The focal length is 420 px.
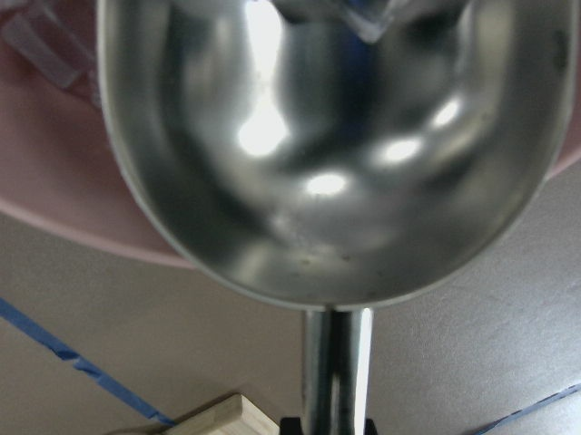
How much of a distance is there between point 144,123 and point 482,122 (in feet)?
0.283

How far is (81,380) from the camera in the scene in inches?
9.97

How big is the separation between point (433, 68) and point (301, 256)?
0.203ft

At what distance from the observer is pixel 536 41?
0.340 feet

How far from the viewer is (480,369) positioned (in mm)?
310

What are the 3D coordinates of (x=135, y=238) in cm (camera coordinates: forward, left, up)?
(10.2, 3.8, -0.6)

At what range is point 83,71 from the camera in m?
0.113

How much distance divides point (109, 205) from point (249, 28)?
57 mm

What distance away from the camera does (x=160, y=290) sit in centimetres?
22.7

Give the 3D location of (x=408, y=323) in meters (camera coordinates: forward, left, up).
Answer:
(0.272, -0.076, -0.070)

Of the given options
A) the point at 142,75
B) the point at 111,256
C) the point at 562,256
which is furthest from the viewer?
the point at 562,256

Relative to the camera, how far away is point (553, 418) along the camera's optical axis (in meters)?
0.364

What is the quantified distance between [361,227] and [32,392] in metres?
0.248

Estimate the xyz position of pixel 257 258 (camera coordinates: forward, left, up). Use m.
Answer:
(0.106, 0.009, -0.011)

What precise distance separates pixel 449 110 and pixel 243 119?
56 mm

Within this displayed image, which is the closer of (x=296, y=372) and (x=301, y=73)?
(x=301, y=73)

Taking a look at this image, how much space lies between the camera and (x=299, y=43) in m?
0.110

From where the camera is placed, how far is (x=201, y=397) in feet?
0.915

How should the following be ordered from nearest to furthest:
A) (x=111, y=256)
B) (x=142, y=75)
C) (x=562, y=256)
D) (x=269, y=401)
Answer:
(x=142, y=75)
(x=111, y=256)
(x=562, y=256)
(x=269, y=401)

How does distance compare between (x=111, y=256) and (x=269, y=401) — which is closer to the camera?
(x=111, y=256)

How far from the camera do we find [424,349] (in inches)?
11.33
